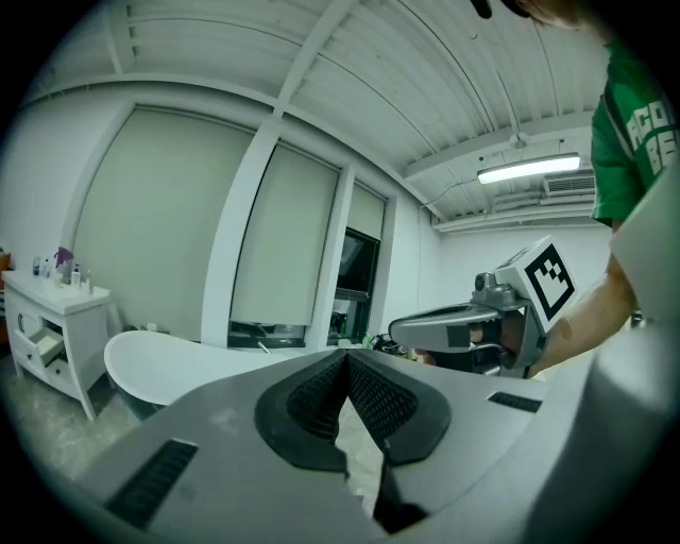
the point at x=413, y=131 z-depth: 1.3 m
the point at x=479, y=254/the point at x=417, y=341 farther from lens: the point at x=479, y=254
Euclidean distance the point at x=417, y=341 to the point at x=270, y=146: 1.8 m
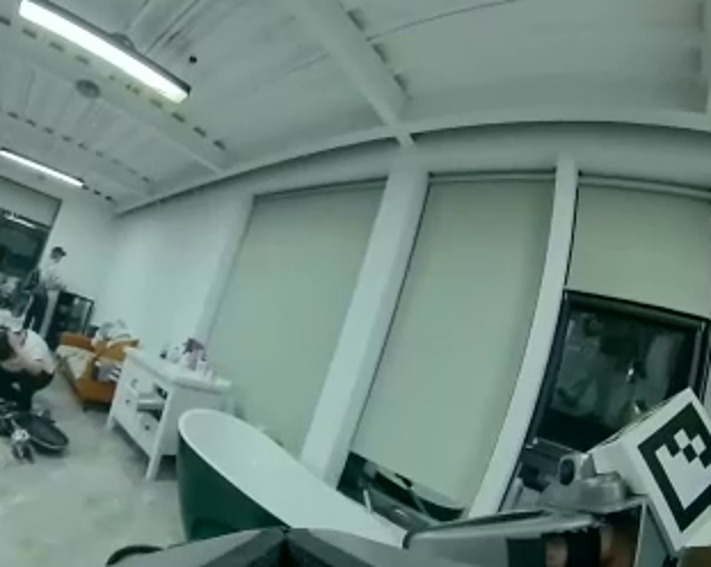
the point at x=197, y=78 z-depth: 2.3 m
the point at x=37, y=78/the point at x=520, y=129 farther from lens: the point at x=37, y=78
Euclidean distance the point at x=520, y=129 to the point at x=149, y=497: 3.1 m
